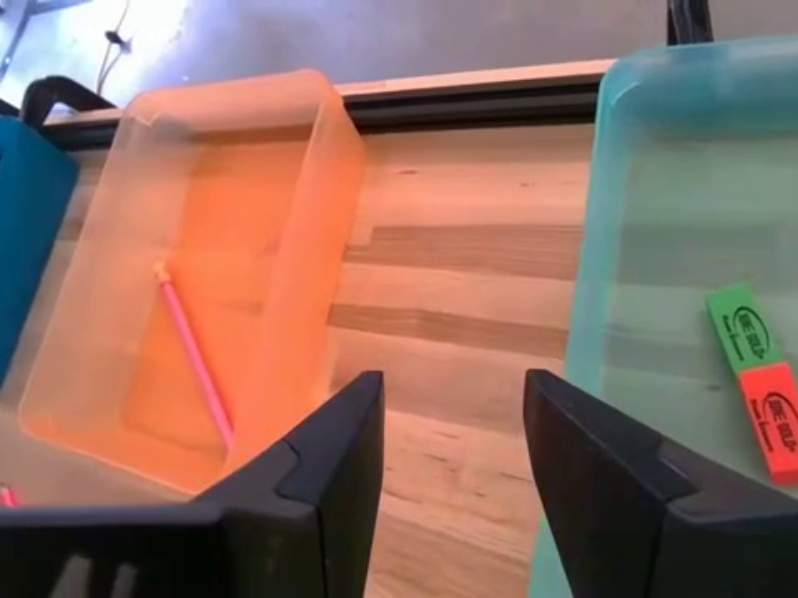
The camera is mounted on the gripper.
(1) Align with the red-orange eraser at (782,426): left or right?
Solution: Right.
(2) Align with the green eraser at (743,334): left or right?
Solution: Right.
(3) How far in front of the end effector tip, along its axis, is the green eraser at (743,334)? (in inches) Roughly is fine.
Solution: 5 in.
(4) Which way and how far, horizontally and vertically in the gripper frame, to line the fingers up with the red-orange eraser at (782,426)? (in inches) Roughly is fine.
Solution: Right 6 in; down 3 in.
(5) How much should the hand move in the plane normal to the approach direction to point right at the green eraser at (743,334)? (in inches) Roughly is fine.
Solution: Right 6 in; down 2 in.
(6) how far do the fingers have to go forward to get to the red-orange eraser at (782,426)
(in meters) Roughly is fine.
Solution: 0.10 m.
